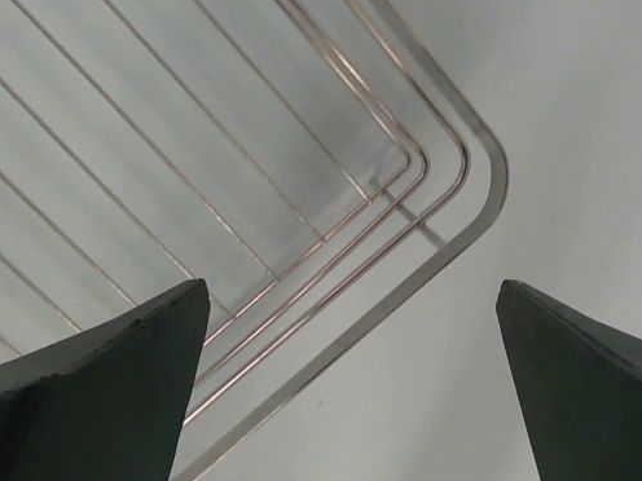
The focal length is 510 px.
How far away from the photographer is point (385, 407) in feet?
0.967

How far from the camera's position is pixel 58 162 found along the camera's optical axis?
0.262 meters

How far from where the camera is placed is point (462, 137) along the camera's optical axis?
26.4 centimetres

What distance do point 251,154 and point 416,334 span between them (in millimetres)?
132

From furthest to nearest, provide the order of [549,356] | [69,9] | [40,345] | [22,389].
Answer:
[40,345] → [69,9] → [549,356] → [22,389]

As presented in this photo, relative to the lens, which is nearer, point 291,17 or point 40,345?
point 291,17

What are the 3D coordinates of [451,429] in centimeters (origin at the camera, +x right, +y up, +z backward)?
(7.6, -11.1, -29.8)

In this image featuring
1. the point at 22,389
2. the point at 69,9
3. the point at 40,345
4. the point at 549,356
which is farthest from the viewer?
the point at 40,345

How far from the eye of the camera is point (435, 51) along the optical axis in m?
0.254

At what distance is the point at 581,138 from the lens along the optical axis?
0.264 metres

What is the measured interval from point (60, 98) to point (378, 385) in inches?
8.76

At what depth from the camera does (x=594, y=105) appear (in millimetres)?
261

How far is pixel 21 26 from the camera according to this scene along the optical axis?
9.71 inches

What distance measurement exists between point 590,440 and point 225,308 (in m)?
0.215

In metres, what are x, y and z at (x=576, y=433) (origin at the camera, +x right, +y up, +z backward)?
(0.049, -0.037, -0.097)

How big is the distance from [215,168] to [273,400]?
13.2 centimetres

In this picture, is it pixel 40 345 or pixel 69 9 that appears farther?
pixel 40 345

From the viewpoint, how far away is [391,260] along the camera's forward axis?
0.909 feet

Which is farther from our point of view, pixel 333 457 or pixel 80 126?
pixel 333 457

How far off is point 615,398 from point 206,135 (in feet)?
0.729

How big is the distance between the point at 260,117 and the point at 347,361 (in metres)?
0.140

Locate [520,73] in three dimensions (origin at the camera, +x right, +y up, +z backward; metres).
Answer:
(0.103, 0.087, -0.257)

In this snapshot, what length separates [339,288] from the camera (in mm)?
280
